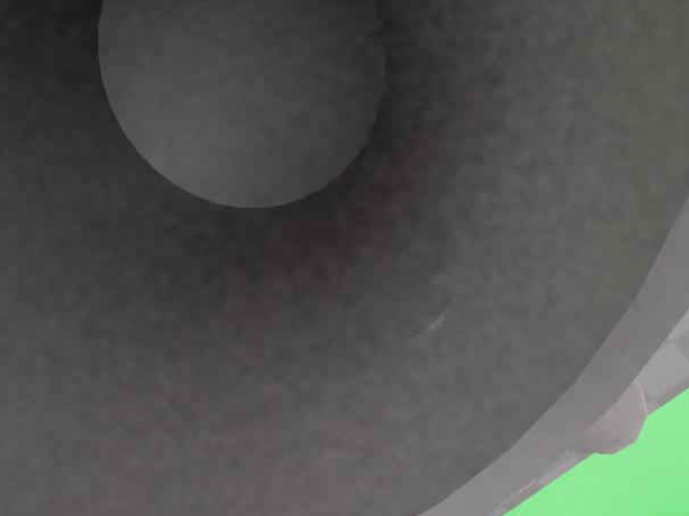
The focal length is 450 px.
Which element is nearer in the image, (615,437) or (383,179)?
(615,437)

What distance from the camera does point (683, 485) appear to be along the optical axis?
0.560 ft

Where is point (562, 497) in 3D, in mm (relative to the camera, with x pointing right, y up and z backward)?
(81, -89, -169)

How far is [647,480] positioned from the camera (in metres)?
0.168

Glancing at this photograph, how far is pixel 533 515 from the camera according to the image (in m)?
0.171

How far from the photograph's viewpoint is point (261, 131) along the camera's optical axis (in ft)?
0.336

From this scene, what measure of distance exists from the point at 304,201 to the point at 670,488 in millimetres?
177

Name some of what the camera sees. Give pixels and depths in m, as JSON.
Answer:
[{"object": "mug", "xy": [319, 244], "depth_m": 0.077}]

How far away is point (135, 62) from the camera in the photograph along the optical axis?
95 millimetres

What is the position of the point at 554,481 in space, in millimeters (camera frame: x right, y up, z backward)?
(76, -81, -165)

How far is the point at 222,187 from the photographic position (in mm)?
107

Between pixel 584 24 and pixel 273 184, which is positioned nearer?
pixel 584 24

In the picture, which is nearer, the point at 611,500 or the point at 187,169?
the point at 187,169

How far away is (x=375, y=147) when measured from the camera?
0.305ft

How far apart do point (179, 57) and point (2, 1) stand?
0.118 feet

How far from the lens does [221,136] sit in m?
0.102

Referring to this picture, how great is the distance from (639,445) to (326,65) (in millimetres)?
165

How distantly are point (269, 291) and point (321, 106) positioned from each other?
5.2 cm
